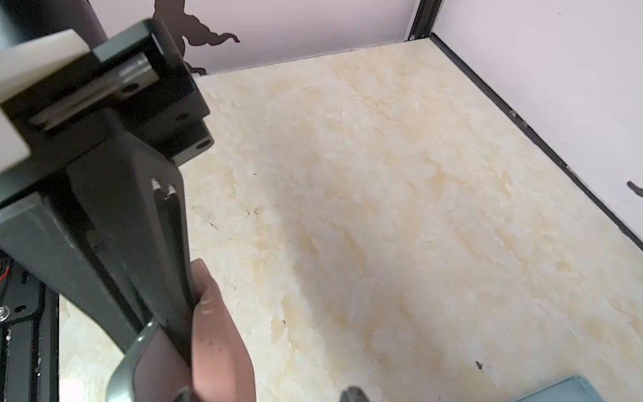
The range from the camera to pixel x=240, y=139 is 57 centimetres.
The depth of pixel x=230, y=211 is 49 centimetres.
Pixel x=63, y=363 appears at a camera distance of 35 centimetres.
